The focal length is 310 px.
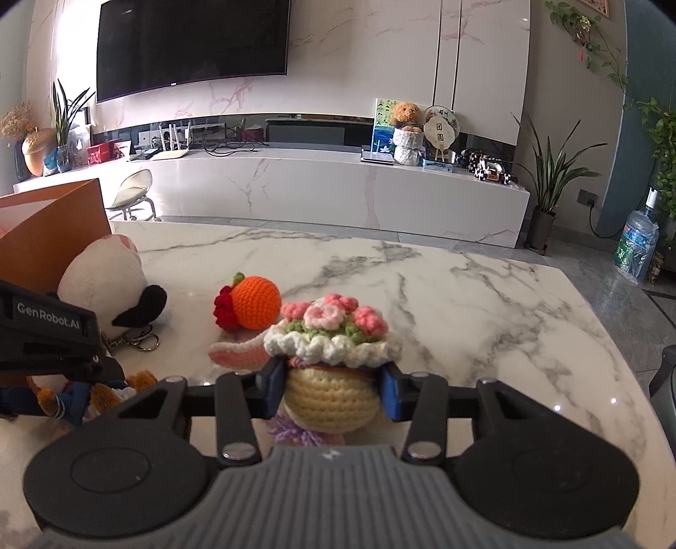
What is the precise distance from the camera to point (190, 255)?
34.5 cm

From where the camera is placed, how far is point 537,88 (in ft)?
3.83

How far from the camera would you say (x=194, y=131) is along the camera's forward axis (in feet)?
4.68

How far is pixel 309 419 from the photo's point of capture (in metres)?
0.12

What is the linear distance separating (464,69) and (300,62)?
31.48 inches

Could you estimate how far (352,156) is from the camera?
4.613ft

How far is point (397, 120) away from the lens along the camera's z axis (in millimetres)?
1278

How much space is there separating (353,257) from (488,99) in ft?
4.79

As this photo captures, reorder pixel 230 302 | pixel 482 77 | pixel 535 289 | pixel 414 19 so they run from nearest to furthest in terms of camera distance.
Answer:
pixel 230 302
pixel 535 289
pixel 414 19
pixel 482 77

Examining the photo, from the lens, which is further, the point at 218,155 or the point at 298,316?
the point at 218,155

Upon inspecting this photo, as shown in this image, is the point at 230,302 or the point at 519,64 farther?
the point at 519,64

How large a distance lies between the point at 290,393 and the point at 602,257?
2.19 m

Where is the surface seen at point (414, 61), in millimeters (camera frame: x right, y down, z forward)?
(386, -1063, 1196)

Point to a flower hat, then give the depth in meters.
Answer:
(334, 338), 0.121 meters

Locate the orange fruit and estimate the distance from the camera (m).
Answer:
[256, 302], 0.231 m

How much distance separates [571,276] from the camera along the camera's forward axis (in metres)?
1.22

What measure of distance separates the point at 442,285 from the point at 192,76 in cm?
157.4

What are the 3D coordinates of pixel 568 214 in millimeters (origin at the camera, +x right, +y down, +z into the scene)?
(1443, -434, 1513)

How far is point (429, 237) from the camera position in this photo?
140.1cm
